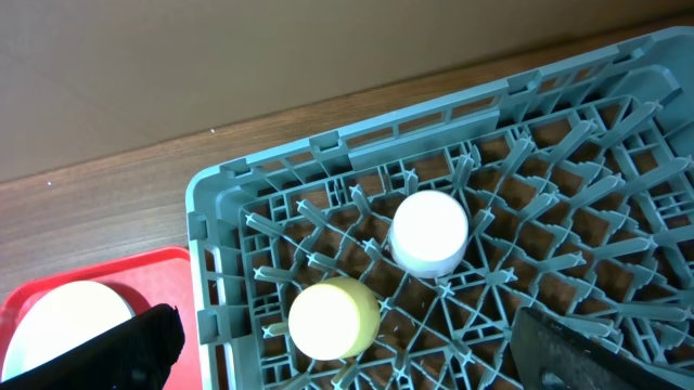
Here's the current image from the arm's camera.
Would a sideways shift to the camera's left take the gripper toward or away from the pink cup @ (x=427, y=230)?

away from

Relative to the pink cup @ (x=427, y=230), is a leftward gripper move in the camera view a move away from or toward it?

away from

